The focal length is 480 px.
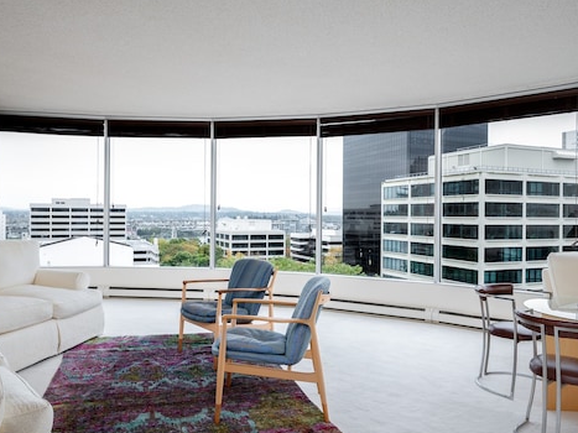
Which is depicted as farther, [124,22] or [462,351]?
[462,351]

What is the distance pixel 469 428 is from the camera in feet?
9.80

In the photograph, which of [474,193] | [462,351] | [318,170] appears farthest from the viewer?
[318,170]

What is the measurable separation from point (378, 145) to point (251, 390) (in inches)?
163

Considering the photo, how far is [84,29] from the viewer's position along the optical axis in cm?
388

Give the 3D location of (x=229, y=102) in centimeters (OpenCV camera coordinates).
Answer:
(-77, -149, 621)

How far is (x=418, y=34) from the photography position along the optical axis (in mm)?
3943

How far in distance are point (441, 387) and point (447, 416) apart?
54cm

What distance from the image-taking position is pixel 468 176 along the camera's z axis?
19.5 ft

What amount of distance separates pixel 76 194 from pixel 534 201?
6.28 meters

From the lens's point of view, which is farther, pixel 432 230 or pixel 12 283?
pixel 432 230

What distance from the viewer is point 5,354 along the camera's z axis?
3.69m

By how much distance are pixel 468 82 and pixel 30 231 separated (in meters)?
6.37

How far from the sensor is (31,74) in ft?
16.8

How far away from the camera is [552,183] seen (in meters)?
5.50

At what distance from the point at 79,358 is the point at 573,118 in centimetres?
567

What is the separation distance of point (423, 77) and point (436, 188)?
1647 millimetres

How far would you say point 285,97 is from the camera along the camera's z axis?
5937 millimetres

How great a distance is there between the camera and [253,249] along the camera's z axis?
24.2ft

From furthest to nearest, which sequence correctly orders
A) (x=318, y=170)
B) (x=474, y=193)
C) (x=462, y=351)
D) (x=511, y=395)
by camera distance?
(x=318, y=170)
(x=474, y=193)
(x=462, y=351)
(x=511, y=395)

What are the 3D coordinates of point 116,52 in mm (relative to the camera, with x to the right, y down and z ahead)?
(-1594, -1519, 4415)

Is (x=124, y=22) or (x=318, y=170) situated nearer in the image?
(x=124, y=22)

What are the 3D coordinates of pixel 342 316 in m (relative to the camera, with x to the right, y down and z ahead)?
(0.70, 1.31, 6.28)
